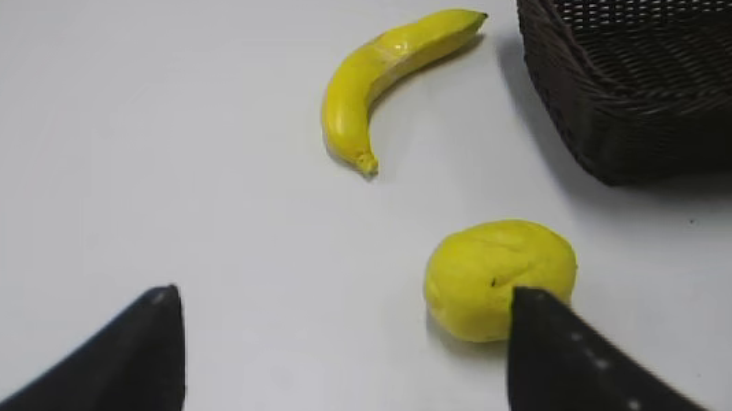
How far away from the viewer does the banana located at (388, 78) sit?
50.8 cm
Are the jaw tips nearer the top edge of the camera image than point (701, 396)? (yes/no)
Yes
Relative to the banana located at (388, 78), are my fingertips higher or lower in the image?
Lower
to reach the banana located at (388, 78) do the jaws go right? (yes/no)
Yes
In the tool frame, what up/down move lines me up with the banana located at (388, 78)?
4.9 cm down
